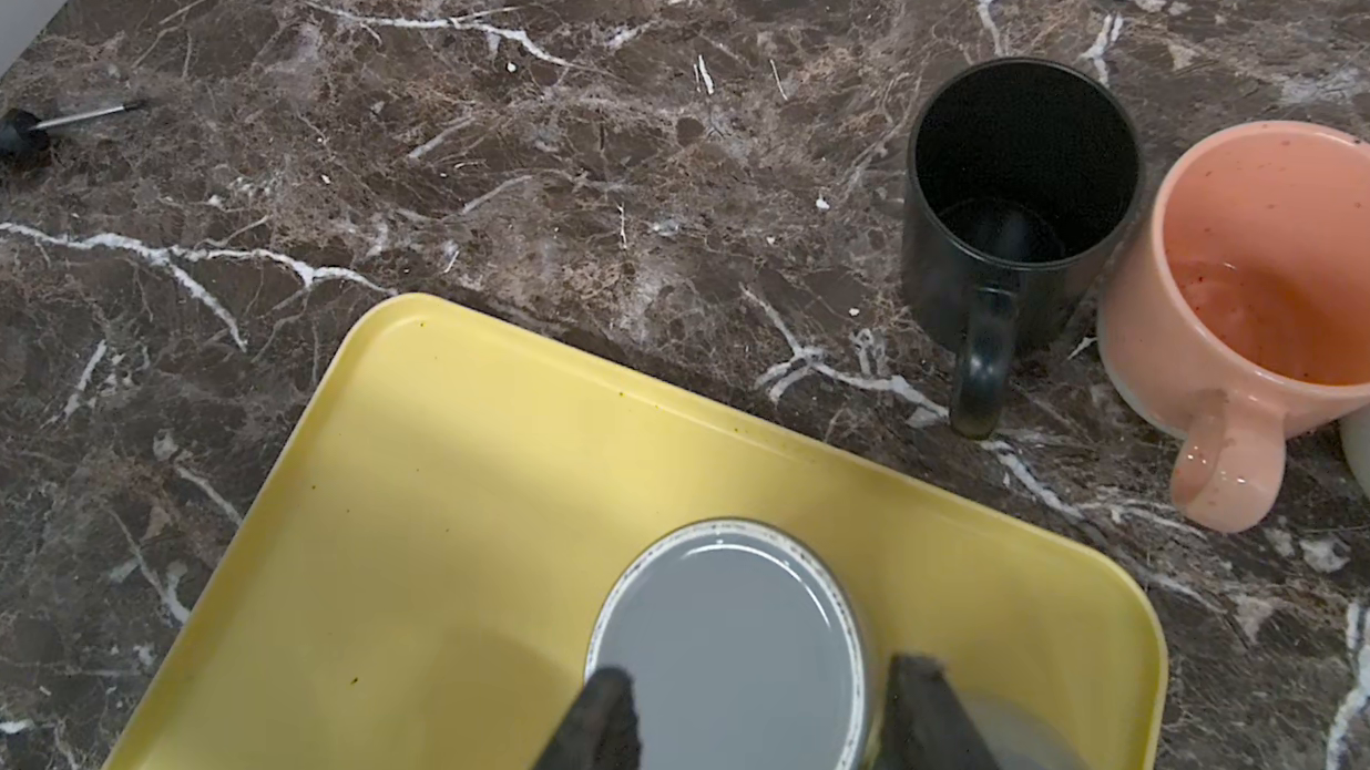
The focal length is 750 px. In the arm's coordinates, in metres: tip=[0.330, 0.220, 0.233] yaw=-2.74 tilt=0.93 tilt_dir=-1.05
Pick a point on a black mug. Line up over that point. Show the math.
Black mug: at (1024, 196)
Spot straight below the gripper: (820, 682)
Gap right in the image ≈ 0.095 m
Gap up in the image ≈ 0.182 m
Image right, in the arm's axes = (cos(yaw), sin(yaw)) = (cos(-2.74), sin(-2.74)) = (-0.920, -0.391)
Image up, in the arm's axes = (-sin(yaw), cos(yaw)) = (0.391, -0.920)
Move = gap right × image right + gap up × image up = 0.095 × (-0.920, -0.391) + 0.182 × (0.391, -0.920) = (-0.016, -0.205) m
New position = tip + move = (0.330, 0.220) + (-0.016, -0.205) = (0.314, 0.015) m
Length of the move = √((-0.016)² + (-0.205)²) = 0.206 m
Lined up to begin with (within 0.02 m)? 0.206 ≥ 0.02, so no
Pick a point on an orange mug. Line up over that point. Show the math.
Orange mug: at (1284, 298)
Spot straight below the gripper: (820, 682)
Gap right in the image ≈ 0.189 m
Gap up in the image ≈ 0.127 m
Image right, in the arm's axes = (cos(yaw), sin(yaw)) = (cos(-2.74), sin(-2.74)) = (-0.920, -0.391)
Image up, in the arm's axes = (-sin(yaw), cos(yaw)) = (0.391, -0.920)
Move = gap right × image right + gap up × image up = 0.189 × (-0.920, -0.391) + 0.127 × (0.391, -0.920) = (-0.124, -0.191) m
New position = tip + move = (0.330, 0.220) + (-0.124, -0.191) = (0.206, 0.029) m
Length of the move = √((-0.124)² + (-0.191)²) = 0.228 m
Lined up to begin with (within 0.02 m)? 0.228 ≥ 0.02, so no
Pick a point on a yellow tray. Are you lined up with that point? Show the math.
Yellow tray: at (367, 677)
Spot straight below the gripper: (820, 682)
Gap right in the image ≈ -0.202 m
Gap up in the image ≈ 0.001 m
Image right, in the arm's axes = (cos(yaw), sin(yaw)) = (cos(-2.74), sin(-2.74)) = (-0.920, -0.391)
Image up, in the arm's axes = (-sin(yaw), cos(yaw)) = (0.391, -0.920)
Move = gap right × image right + gap up × image up = -0.202 × (-0.920, -0.391) + 0.001 × (0.391, -0.920) = (0.186, 0.078) m
New position = tip + move = (0.330, 0.220) + (0.186, 0.078) = (0.516, 0.298) m
Length of the move = √(0.186² + 0.078²) = 0.202 m
Lined up (within 0.02 m)? 0.202 ≥ 0.02, so no
